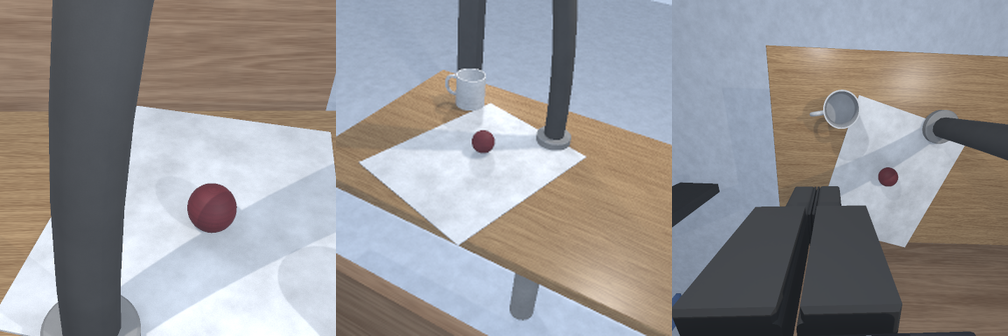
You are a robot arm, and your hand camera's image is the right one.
For the fingertips to be even with the mug at [840, 109], the arm must advance 0.38 m.
To aim the arm at the mug at [840, 109], jog it 0.03 m right and 0.07 m up.
From the hand's current position, the ball at [887, 176] is to the right.
